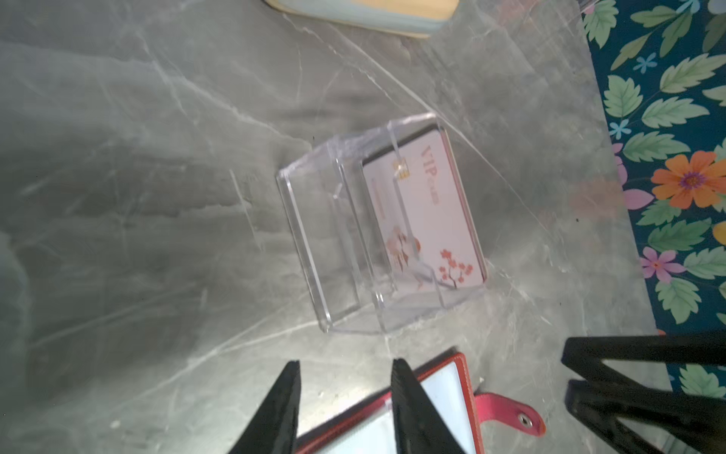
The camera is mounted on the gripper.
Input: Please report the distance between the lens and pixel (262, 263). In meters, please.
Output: 0.160 m.
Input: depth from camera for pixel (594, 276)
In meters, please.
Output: 0.365 m.
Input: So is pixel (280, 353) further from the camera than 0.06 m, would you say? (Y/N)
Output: Y.
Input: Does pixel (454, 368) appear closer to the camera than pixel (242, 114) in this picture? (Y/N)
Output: N.
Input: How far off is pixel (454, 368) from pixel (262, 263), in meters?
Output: 0.180 m.
